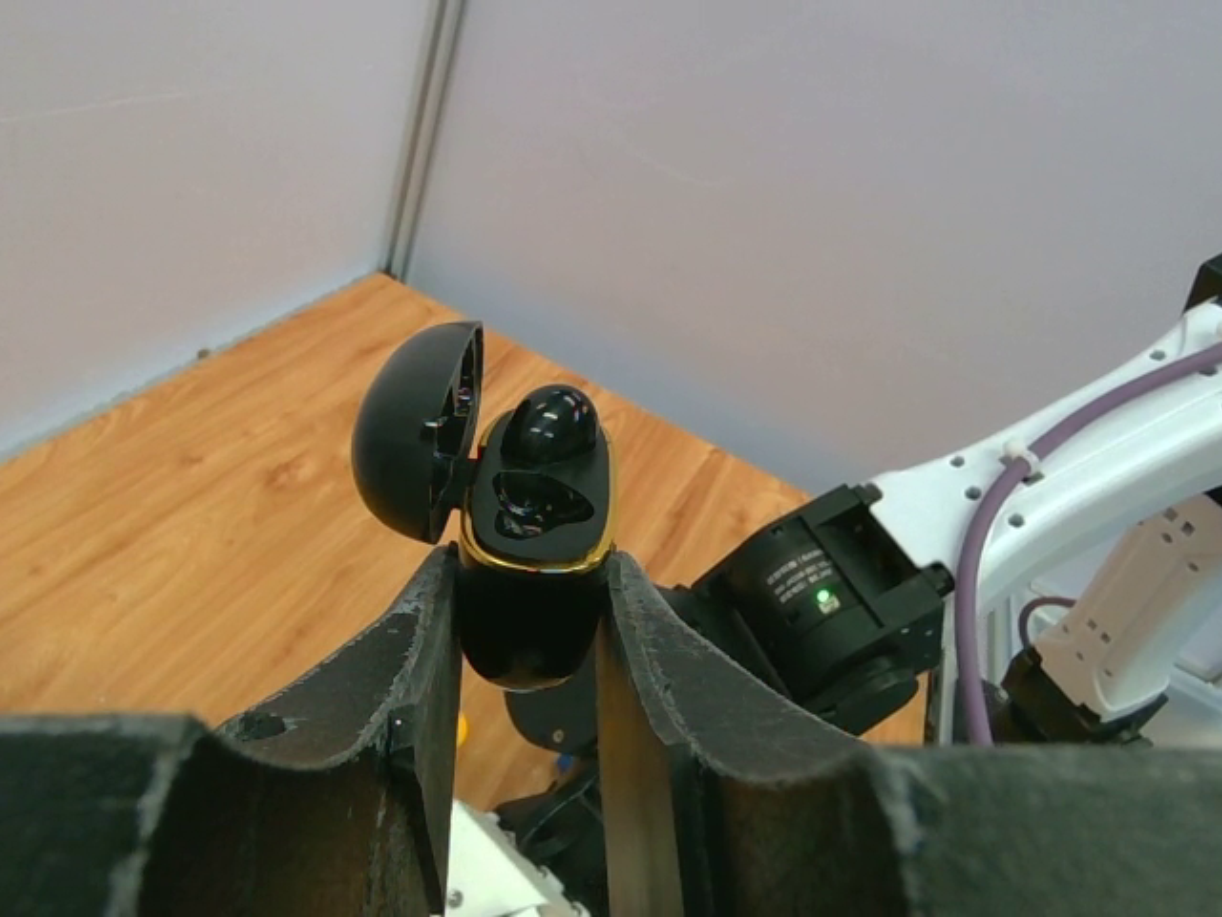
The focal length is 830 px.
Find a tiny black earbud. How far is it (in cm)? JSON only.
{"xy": [552, 430], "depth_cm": 11.6}
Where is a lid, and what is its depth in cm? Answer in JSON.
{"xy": [417, 411], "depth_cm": 11.2}
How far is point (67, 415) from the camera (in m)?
0.66
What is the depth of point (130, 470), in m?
0.64
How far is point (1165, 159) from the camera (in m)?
0.67
